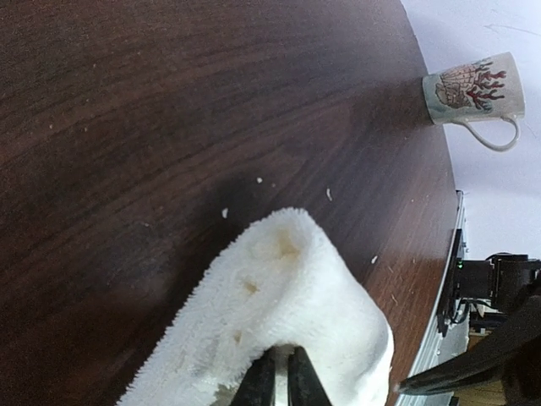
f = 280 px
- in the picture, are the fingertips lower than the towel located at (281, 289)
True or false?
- True.
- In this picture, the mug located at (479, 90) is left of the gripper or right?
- Right.
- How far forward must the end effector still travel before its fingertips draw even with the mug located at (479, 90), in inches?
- 10.0in.
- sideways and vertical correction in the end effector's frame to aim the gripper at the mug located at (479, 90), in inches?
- Right: 9.9in and up: 4.4in.
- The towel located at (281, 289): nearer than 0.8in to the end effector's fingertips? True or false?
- False.
